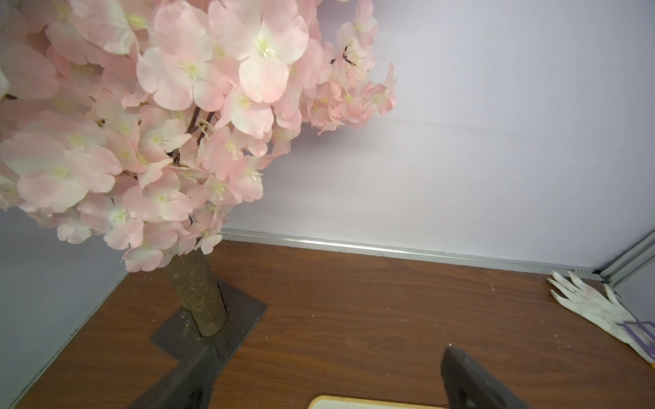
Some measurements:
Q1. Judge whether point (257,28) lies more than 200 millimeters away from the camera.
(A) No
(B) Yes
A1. (A)

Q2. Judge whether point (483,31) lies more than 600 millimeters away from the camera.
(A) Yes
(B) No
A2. (B)

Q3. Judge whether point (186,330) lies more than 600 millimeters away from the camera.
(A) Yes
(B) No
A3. (B)

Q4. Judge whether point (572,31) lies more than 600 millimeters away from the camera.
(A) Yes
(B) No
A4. (B)

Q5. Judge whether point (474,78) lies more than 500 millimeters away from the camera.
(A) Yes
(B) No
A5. (B)

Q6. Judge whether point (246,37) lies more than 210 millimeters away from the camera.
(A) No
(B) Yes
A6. (A)

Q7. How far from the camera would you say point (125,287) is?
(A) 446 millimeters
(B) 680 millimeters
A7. (A)

